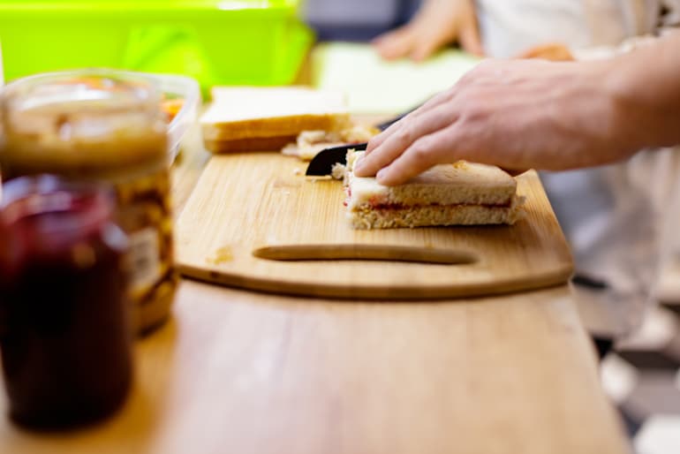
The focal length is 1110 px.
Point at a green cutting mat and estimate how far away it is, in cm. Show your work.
Location: (384, 76)
Opposite edges: (312, 74), (476, 64)
Size in the image = sqrt((476 - 312)^2 + (74 - 64)^2) = 164 px
True size: about 17.2 cm
Depth = focal length * true size / size in the image = 1110 * 17.2 / 164 = 116.4 cm
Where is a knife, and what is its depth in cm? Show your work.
Location: (341, 152)
Opposite edges: (305, 174), (419, 106)
Size in the image = sqrt((419 - 305)^2 + (174 - 106)^2) = 133 px
True size: about 9.4 cm
Depth = focal length * true size / size in the image = 1110 * 9.4 / 133 = 78.5 cm
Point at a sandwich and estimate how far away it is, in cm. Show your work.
Location: (434, 198)
Opposite edges: (345, 201), (522, 198)
Size in the image = sqrt((522 - 345)^2 + (201 - 198)^2) = 177 px
True size: about 11.2 cm
Depth = focal length * true size / size in the image = 1110 * 11.2 / 177 = 70.2 cm
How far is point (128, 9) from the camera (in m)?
0.95
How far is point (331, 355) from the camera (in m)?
0.59
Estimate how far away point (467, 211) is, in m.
0.71
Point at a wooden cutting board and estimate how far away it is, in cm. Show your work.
Location: (343, 259)
Opposite edges: (178, 222), (570, 264)
Size in the image = sqrt((570 - 178)^2 + (264 - 222)^2) = 394 px
True size: about 24.1 cm
Depth = focal length * true size / size in the image = 1110 * 24.1 / 394 = 67.9 cm
